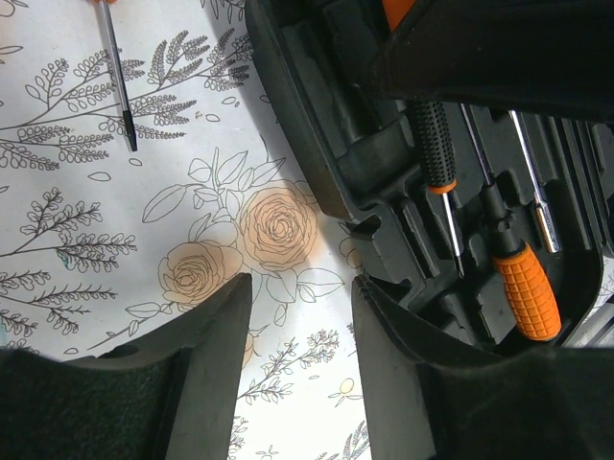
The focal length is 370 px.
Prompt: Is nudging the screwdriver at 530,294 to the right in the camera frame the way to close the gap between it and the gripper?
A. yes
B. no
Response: B.

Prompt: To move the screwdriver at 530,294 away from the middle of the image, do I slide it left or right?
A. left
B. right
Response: B.

